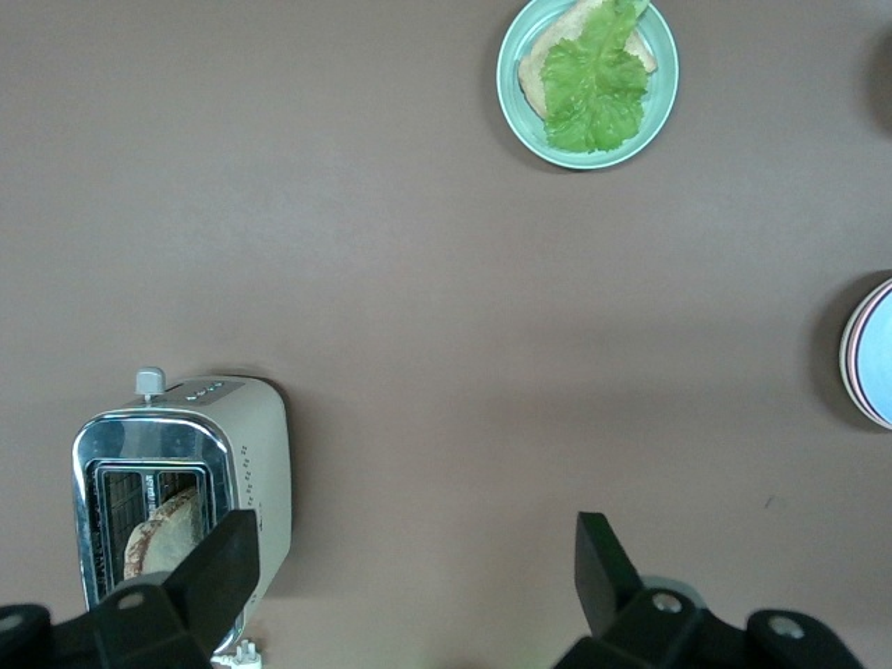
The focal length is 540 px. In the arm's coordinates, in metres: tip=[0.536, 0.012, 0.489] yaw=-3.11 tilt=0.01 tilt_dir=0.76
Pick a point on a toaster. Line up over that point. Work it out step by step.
Toaster: pixel (202, 442)
Going straight down, the gripper lands at: (446, 352)
Gap right in the image ~ -0.222 m
Gap up in the image ~ -0.058 m
Image right, in the arm's axes = (cos(yaw), sin(yaw)) = (cos(-3.11), sin(-3.11)) = (-1.000, -0.032)
Image up, in the arm's axes = (-sin(yaw), cos(yaw)) = (0.032, -1.000)
Move = gap right * image right + gap up * image up = -0.222 * (-1.000, -0.032) + (-0.058) * (0.032, -1.000) = (0.220, 0.065) m
Target = tip + move = (0.536, 0.012) + (0.220, 0.065) = (0.756, 0.077) m
Length of the move = sqrt(0.220**2 + 0.065**2) = 0.229 m
Lined up before the move (within 0.02 m)? 0.229 >= 0.02, so no
